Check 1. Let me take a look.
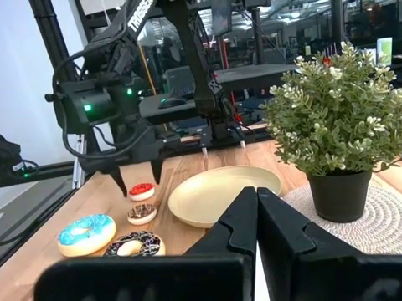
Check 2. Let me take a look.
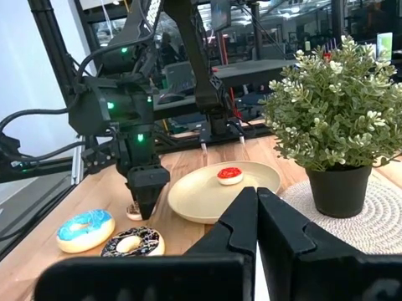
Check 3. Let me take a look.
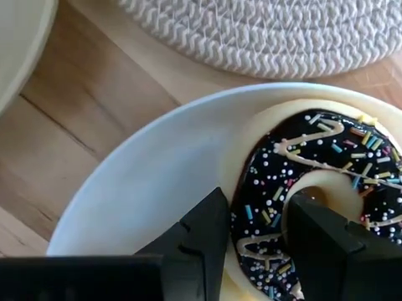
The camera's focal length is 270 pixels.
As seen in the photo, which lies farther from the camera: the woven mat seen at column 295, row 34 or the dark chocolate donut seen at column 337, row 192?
woven mat

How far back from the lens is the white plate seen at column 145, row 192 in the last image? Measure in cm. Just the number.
11.3

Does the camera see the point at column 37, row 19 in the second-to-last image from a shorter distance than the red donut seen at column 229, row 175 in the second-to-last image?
no

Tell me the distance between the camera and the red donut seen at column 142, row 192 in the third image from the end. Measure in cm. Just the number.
55.7

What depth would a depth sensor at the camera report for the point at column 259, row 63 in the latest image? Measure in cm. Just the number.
11.3

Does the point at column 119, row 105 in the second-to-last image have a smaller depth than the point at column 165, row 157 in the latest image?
no

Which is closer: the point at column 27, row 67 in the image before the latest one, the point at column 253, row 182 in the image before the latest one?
point at column 253, row 182 in the image before the latest one

